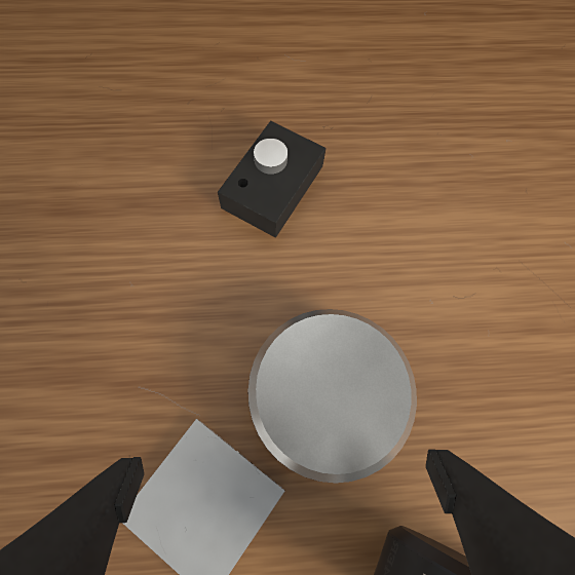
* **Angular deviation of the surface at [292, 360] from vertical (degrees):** 90
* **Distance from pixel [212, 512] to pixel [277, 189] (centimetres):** 18.5
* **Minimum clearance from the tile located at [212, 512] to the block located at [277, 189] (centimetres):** 12.0
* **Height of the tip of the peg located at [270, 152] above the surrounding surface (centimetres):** 0.8
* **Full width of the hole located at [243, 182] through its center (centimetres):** 0.6
